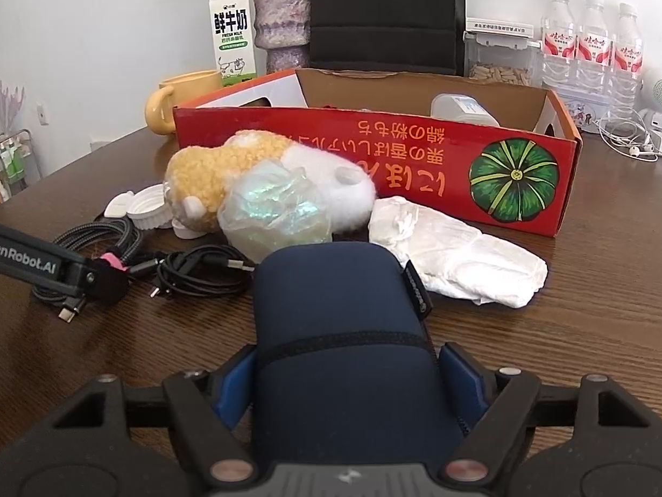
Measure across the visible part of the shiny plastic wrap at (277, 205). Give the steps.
True span ≈ 5.5 cm
Edge pixels: (219, 224), (320, 193)
Apparent span = √((320 − 219)² + (224 − 193)²) = 106 px
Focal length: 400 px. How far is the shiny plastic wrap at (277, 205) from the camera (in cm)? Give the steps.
Depth = focal length × true span / apparent span = 400 × 5.5 / 106 = 20.8 cm
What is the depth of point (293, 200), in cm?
19.5
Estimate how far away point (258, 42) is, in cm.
63.8
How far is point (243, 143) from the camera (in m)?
0.250
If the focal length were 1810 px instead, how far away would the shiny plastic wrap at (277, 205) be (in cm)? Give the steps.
Depth = focal length × true span / apparent span = 1810 × 5.5 / 106 = 93.9 cm
